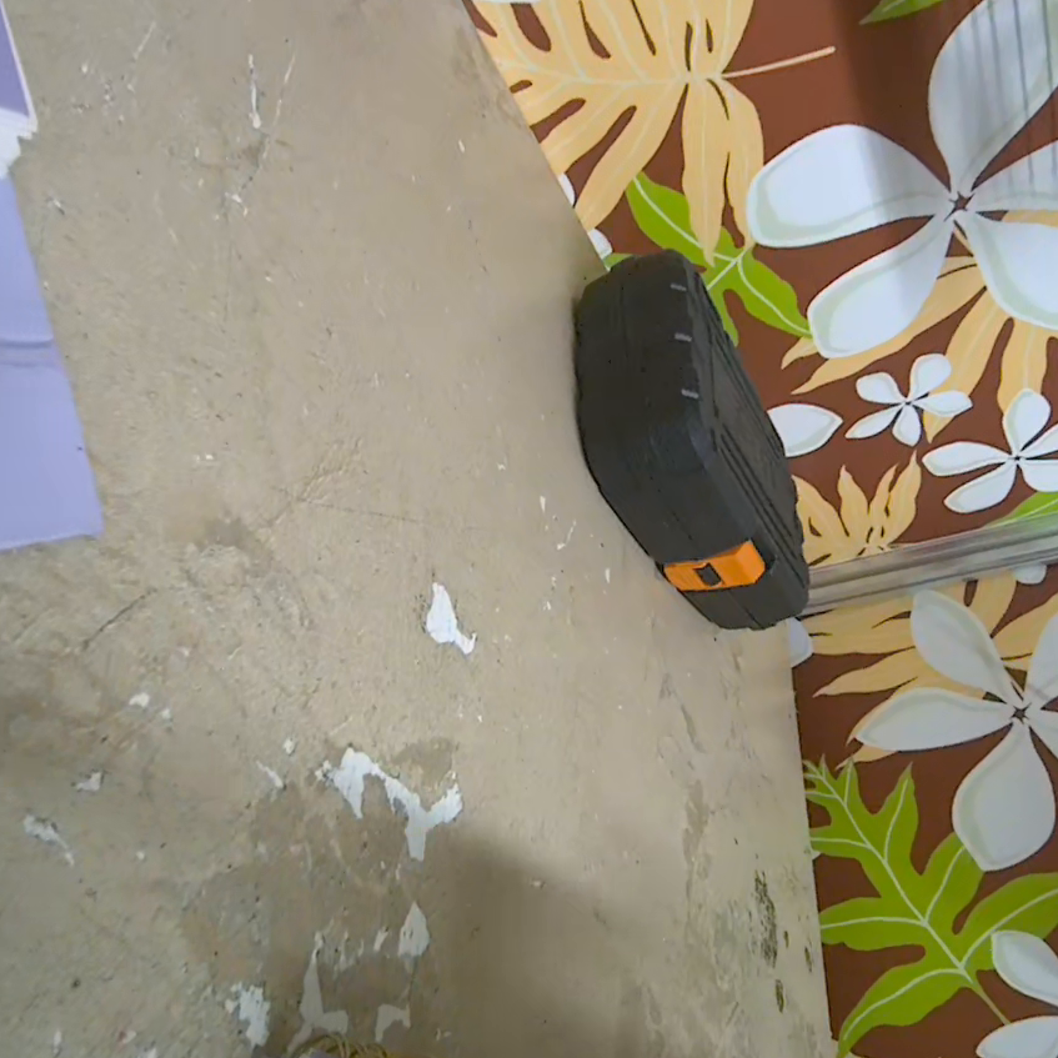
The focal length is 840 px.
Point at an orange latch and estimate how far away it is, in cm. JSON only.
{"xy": [727, 570], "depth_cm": 50.3}
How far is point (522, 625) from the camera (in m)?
0.349
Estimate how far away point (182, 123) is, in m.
0.236
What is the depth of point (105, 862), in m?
0.170
